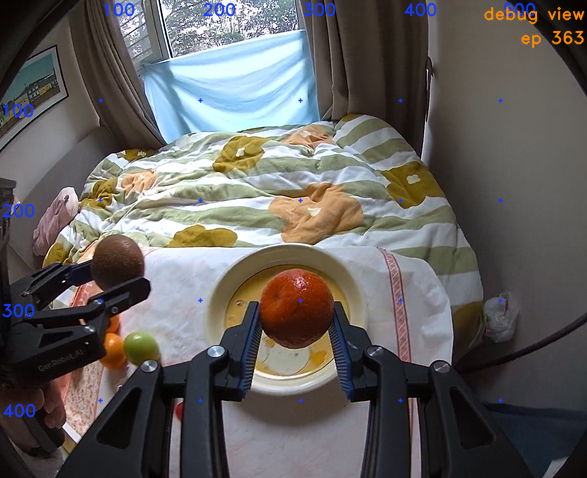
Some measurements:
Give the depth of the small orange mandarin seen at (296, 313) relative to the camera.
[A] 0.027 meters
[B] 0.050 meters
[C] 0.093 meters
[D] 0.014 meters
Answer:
[C]
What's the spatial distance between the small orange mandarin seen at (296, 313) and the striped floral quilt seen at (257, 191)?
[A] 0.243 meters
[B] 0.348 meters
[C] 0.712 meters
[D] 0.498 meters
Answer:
[C]
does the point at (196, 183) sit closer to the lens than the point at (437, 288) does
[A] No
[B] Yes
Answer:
[A]
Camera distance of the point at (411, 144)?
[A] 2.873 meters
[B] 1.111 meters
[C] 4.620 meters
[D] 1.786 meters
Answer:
[B]
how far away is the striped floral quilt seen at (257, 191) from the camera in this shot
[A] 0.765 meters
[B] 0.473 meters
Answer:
[A]
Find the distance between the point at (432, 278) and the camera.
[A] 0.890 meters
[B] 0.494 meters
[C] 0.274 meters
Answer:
[C]
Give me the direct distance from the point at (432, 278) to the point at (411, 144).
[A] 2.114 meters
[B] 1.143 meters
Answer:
[B]
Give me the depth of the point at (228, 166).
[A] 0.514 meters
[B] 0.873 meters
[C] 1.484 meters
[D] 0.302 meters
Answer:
[B]
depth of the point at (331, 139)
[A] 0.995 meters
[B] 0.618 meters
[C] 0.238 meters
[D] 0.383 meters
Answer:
[A]
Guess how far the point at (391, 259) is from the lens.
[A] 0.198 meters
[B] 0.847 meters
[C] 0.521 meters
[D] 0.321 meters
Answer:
[D]
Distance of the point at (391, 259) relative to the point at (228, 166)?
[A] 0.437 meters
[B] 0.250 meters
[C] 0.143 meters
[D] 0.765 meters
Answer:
[D]
